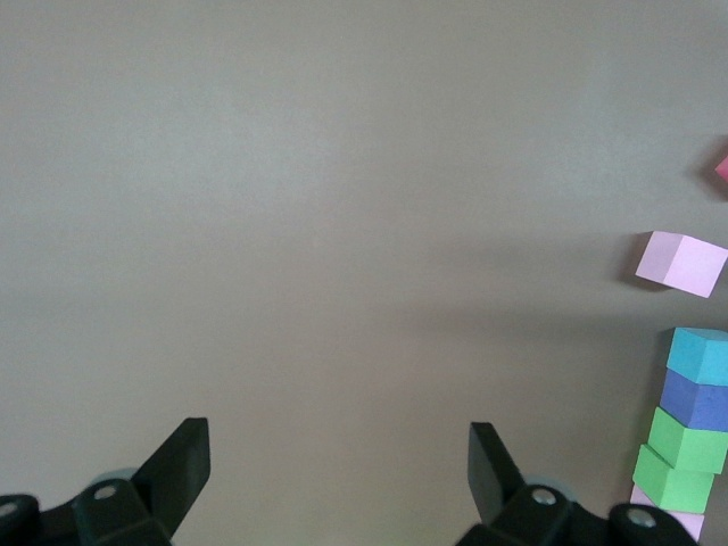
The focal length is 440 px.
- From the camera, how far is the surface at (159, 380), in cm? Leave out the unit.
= 63
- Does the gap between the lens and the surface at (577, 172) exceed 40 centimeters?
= yes
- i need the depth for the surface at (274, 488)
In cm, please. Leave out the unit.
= 66
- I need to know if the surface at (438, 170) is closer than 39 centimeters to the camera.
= no
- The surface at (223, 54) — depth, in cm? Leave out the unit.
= 55
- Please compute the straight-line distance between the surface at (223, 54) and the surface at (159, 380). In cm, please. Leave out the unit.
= 45
